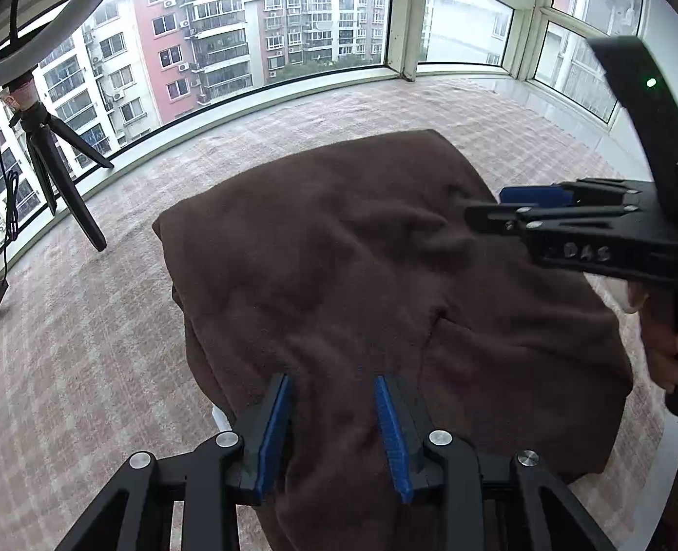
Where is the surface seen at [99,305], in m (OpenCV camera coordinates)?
(-0.230, 0.023, 0.220)

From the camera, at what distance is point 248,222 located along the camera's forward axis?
0.16 meters

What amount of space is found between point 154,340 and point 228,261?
0.12 m

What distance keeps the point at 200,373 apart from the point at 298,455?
6.4 centimetres

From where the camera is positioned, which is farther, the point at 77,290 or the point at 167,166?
the point at 167,166

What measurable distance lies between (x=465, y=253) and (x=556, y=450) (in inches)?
5.11

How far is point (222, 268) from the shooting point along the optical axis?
147mm

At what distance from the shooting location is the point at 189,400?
0.592 ft

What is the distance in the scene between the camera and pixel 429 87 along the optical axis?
0.56m

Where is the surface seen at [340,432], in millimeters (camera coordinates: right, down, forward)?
(1, 66, 115)

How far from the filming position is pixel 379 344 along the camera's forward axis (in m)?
0.14

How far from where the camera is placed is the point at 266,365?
0.422 feet

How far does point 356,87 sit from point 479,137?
0.26 metres

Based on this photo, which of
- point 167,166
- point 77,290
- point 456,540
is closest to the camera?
point 456,540

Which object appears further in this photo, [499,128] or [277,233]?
[499,128]

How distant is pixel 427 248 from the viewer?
17.6 centimetres

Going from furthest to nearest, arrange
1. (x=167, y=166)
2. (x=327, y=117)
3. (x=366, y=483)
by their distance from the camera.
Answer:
(x=327, y=117) → (x=167, y=166) → (x=366, y=483)

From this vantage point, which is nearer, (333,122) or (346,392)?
(346,392)

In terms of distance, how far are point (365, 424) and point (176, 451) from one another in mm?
141

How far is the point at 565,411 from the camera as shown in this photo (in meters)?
0.12

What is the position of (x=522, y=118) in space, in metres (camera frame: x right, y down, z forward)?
(0.429, -0.379, 0.538)

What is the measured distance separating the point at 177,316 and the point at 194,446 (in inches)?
4.17

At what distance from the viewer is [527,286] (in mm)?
162
